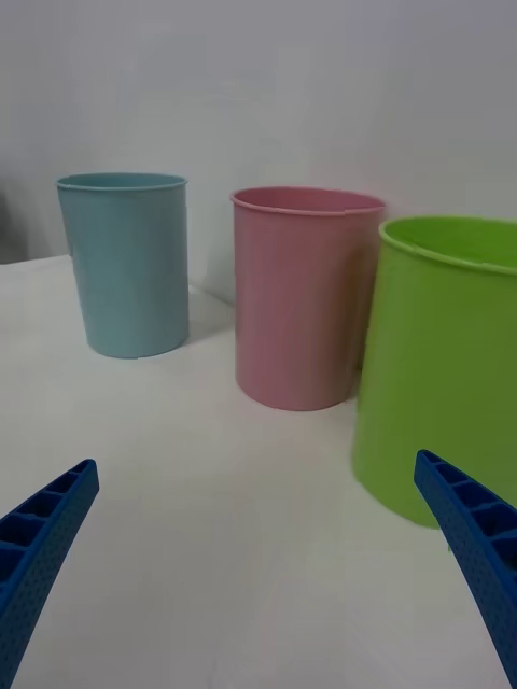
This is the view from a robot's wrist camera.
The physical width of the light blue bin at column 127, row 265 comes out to 5.7 inches.
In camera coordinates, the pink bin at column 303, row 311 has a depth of 16.6 inches.
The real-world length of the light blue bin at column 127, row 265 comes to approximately 10.6 inches.
